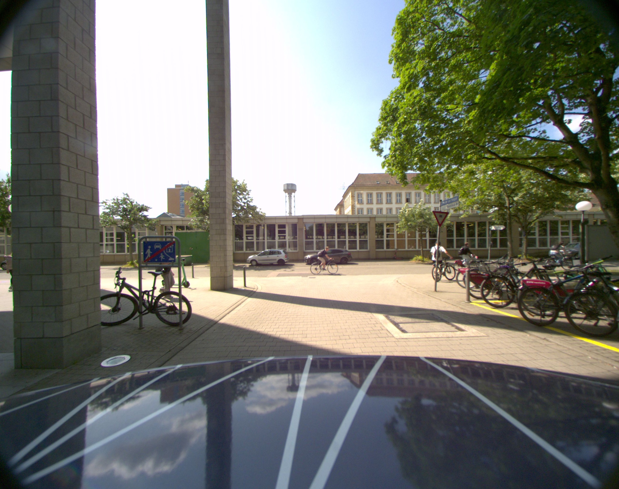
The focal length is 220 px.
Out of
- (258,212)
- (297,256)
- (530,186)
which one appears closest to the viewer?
(530,186)

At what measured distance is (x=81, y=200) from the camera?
3.05 m

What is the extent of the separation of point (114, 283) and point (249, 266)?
16045mm

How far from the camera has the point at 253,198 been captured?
21.8 m

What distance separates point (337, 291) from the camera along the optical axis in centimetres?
866

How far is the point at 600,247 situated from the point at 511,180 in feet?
16.1

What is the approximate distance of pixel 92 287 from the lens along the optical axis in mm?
3163

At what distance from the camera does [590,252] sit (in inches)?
294

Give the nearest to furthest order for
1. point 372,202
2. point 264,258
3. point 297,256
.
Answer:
point 264,258 < point 297,256 < point 372,202

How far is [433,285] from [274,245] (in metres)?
17.4

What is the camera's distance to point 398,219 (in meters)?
23.1

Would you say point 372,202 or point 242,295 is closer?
point 242,295

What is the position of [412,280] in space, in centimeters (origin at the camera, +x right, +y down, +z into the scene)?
(534, 174, 1142)

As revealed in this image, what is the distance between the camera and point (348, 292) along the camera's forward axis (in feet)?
27.6

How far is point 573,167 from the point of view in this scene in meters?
6.79

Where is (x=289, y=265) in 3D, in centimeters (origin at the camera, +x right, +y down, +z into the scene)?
(-196, 171, 2018)

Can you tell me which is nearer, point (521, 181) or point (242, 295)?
point (242, 295)

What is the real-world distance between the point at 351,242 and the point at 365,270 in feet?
27.1

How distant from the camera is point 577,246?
751 centimetres

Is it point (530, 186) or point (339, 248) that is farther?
point (339, 248)

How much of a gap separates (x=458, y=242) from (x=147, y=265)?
2913 cm

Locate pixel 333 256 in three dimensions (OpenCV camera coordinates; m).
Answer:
(2.03, 0.83, 19.66)

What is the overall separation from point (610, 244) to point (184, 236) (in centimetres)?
2817
